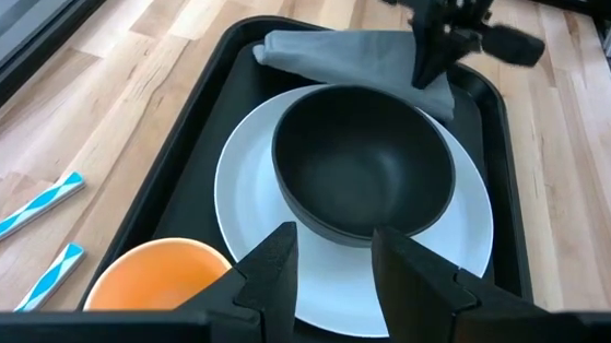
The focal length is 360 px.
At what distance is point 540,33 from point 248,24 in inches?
17.85

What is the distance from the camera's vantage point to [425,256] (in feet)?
0.268

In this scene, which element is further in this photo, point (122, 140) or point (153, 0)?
point (153, 0)

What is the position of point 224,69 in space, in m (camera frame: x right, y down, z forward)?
(-0.094, -0.119, 0.412)

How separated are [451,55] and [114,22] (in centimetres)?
40.6

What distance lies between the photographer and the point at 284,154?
30.6cm

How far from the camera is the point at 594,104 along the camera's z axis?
1.574 ft

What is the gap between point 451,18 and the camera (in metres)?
0.355

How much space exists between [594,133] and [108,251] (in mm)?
564

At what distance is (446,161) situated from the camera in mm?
303

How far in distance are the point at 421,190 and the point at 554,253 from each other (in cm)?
16.3

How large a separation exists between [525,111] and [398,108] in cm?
21.7

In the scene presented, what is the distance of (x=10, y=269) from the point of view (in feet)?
0.912

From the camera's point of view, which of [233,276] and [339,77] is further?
[339,77]

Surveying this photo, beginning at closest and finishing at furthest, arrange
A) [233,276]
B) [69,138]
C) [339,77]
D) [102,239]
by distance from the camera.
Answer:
1. [233,276]
2. [102,239]
3. [69,138]
4. [339,77]

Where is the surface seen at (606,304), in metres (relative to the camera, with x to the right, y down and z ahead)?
(0.283, 0.125, 0.330)

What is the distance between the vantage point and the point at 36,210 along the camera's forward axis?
0.975 ft

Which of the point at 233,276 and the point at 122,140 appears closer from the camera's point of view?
the point at 233,276

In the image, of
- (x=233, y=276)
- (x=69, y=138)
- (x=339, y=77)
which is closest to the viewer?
(x=233, y=276)

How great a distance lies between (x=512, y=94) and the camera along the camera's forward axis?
18.47 inches

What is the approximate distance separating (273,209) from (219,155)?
0.086 m

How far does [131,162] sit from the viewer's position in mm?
343

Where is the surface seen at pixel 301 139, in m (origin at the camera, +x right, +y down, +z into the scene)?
(-0.004, -0.029, 0.323)
